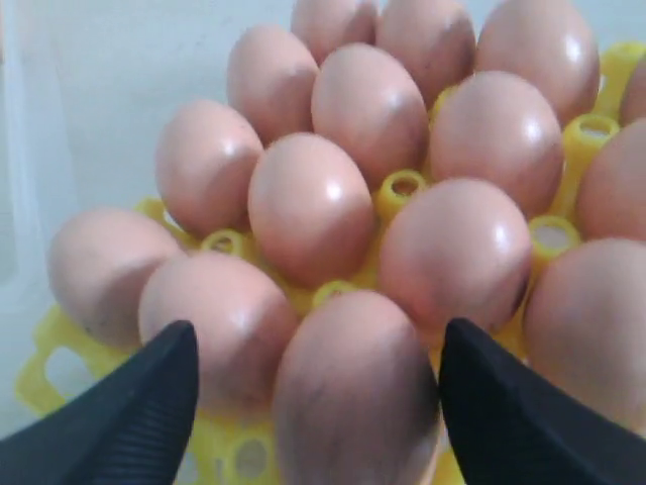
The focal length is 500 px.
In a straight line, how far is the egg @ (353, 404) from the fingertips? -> ~0.018 meters
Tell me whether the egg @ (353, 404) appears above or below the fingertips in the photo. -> below
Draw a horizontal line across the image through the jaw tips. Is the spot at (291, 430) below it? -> yes
